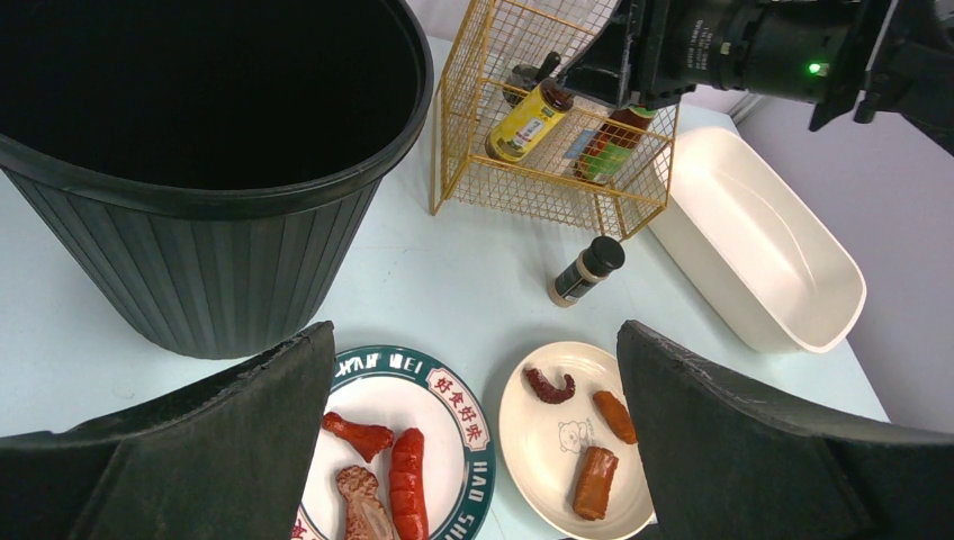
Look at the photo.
Q: After mirroring the image top-to-bottom, on which side of the gripper, left or right, would the yellow-labelled bottle @ <545, 106> sit?
A) right
B) left
A: A
Q: Judged from the camera's view, is the sentence 'the yellow-labelled bottle @ <545, 106> is not on the gripper's right' false or true?
A) false
B) true
A: A
Q: Pushing a blind up over this picture from the bottom, which disappears first: the black-lidded jar @ <601, 259> or the yellow-labelled bottle @ <545, 106>?
A) the yellow-labelled bottle
B) the black-lidded jar
A: B
